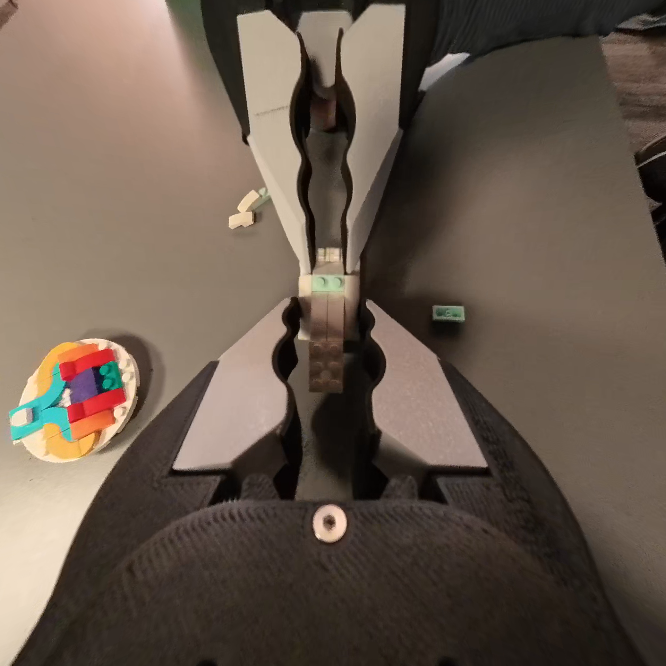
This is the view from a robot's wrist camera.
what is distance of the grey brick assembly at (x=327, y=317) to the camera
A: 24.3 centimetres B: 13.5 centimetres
B: 13.5 centimetres
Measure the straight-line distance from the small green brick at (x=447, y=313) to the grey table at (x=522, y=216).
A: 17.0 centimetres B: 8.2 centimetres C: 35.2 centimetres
B: 8.2 centimetres
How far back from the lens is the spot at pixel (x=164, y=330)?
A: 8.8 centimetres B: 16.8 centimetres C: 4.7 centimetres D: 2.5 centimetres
B: 16.8 centimetres
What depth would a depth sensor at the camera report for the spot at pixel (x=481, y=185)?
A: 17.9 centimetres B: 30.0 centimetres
A: 17.9 centimetres
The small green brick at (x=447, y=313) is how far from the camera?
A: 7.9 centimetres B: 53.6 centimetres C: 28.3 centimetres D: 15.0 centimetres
D: 15.0 centimetres
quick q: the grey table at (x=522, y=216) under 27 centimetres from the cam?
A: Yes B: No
A: Yes
